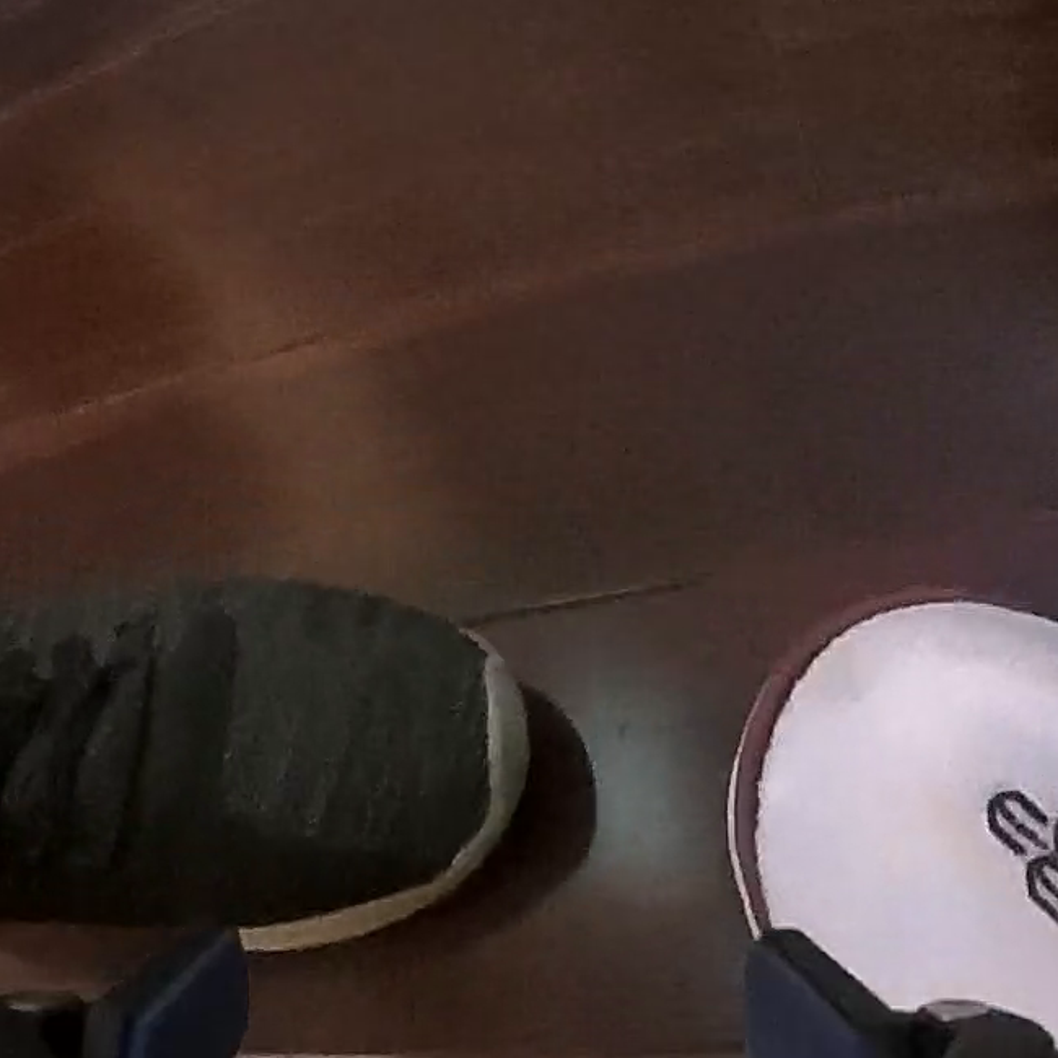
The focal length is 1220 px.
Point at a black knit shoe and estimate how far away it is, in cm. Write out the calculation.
Position in the image: (282, 759)
Edges: (91, 604), (91, 922)
Apparent span = 922 − 604 = 318 px
Real span ≈ 8.4 cm
Depth = focal length × real span ÷ apparent span = 1220 × 8.4 ÷ 318 = 32.2 cm
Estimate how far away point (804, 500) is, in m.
0.304
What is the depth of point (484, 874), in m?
0.304
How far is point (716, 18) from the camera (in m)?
0.376
